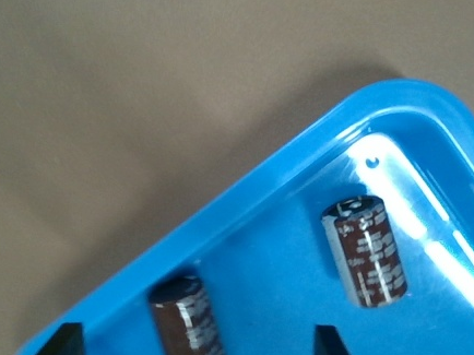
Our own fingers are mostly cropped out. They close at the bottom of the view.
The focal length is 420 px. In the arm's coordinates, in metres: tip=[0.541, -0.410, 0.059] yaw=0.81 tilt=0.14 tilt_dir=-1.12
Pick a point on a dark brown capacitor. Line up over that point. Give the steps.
Dark brown capacitor: at (179, 303)
Going straight down, the gripper lands at: (209, 290)
Error right in the image: about -0.013 m
Error up in the image: about -0.001 m
Image right, in the arm's axes = (cos(yaw), sin(yaw)) = (cos(0.81), sin(0.81)) = (0.689, 0.724)
Image up, in the arm's axes = (-sin(yaw), cos(yaw)) = (-0.724, 0.689)
Move = error right * image right + error up * image up = -0.013 * (0.689, 0.724) + (-0.001) * (-0.724, 0.689) = (-0.008, -0.010) m
New position = tip + move = (0.541, -0.410) + (-0.008, -0.010) = (0.533, -0.420) m
Distance to move = sqrt((-0.008)^2 + (-0.010)^2) = 0.013 m
Lined up already (within 0.02 m)? 0.013 < 0.02, so yes
